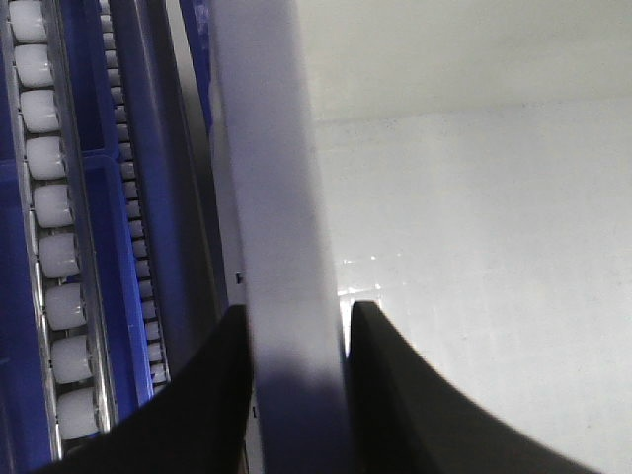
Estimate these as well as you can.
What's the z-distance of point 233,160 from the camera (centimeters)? Estimated at 8.9cm.
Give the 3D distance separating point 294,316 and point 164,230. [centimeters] 24.3cm or so.
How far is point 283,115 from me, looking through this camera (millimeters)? I'd say 90mm.
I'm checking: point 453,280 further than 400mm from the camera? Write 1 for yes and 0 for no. 0
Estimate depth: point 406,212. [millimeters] 300mm, roughly.
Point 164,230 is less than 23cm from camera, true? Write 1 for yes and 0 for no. 0
